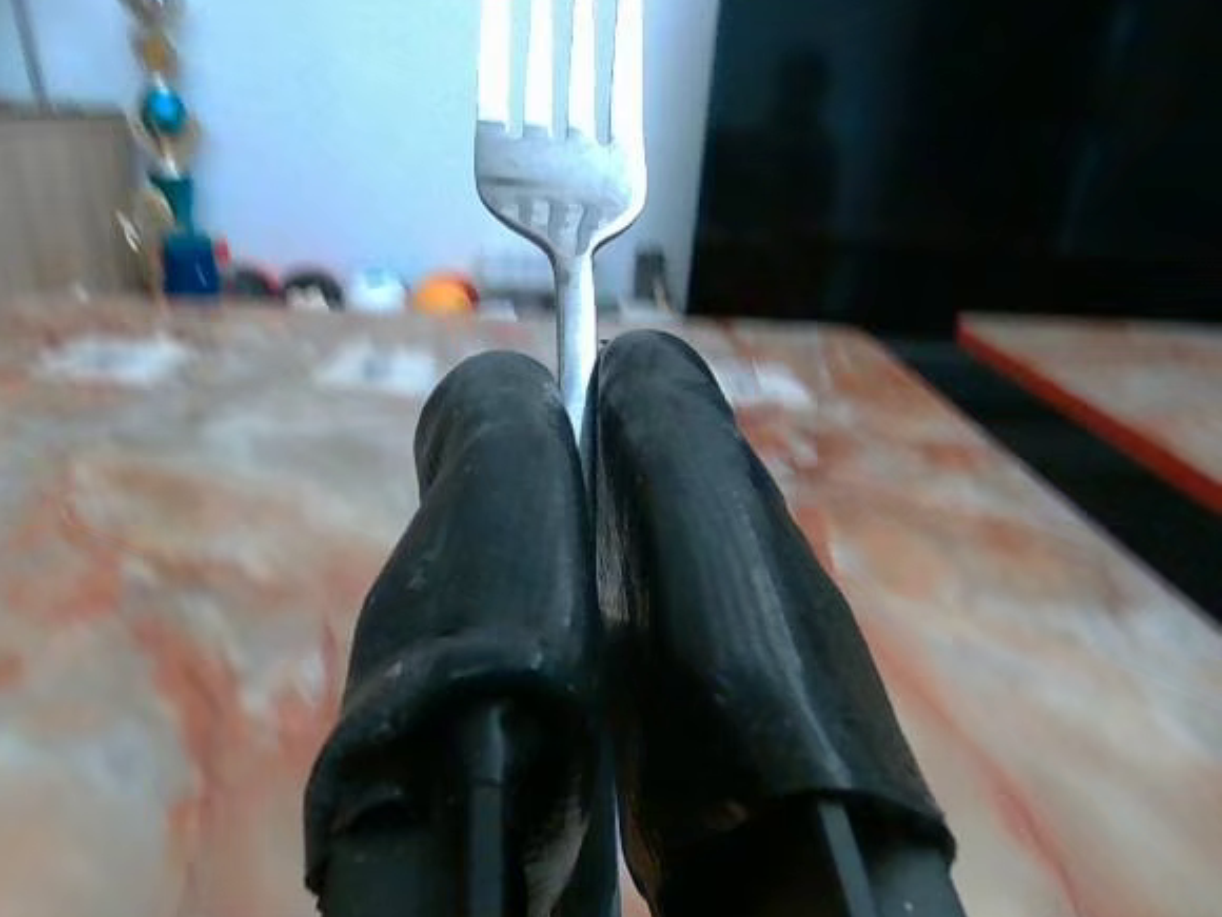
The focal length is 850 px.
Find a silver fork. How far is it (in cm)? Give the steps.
Location: (563, 186)
Edges: (489, 210), (641, 210)
Apparent size = 641 - 489 = 152 px
Actual size ≈ 2.1 cm
Depth = focal length * actual size / apparent size = 850 * 2.1 / 152 = 11.7 cm
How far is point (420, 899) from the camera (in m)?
0.062
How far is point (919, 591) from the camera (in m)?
0.415
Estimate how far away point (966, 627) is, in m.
0.388
